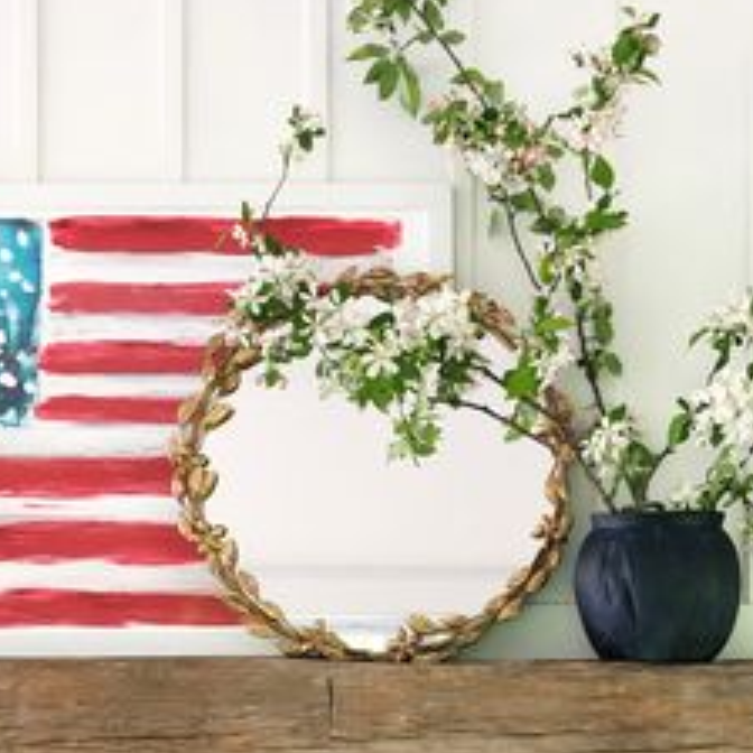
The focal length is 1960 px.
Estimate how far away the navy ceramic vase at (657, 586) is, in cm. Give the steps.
Edges: (572, 586), (741, 586)
Actual span ~ 18.6 cm
Span in the image = 741 - 572 = 169 px
Distance from the camera = focal length * actual span / span in the image = 1960 * 18.6 / 169 = 215.7 cm
